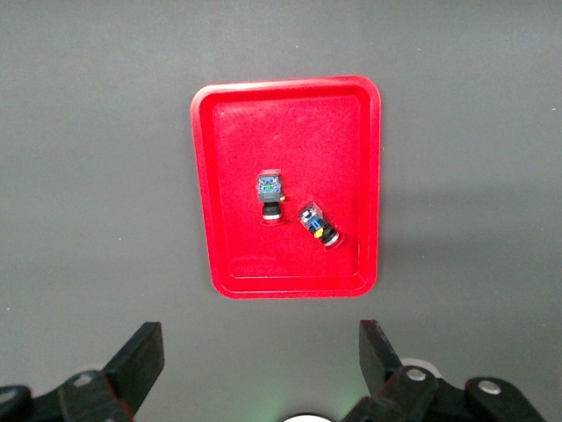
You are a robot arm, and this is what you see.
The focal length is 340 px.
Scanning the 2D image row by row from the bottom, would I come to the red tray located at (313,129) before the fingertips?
No.
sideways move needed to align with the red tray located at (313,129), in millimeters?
Right by 53 mm.
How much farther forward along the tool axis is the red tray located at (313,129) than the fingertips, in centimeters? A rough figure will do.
~35 cm.
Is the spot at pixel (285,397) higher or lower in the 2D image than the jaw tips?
Lower.
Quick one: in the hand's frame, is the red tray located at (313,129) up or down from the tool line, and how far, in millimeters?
Up by 158 mm.
